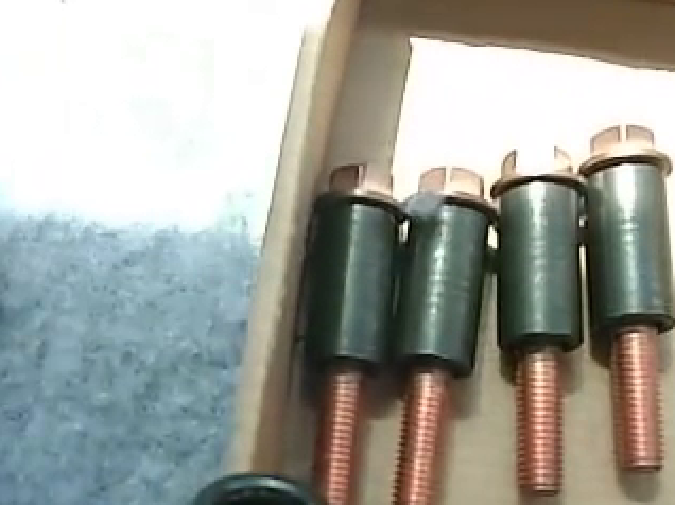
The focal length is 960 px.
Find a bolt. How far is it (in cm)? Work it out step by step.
Position in the image: (448, 232)
Opposite edges: (396, 339), (476, 348)
Size in pixels = √((476 − 396)² + (348 − 339)²) = 81 px
Real size ≈ 1.7 cm
Distance from the camera = focal length × real size / size in pixels = 960 × 1.7 / 81 = 20.1 cm
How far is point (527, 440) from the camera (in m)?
0.20
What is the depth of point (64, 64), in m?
0.23
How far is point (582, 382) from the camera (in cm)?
20.9
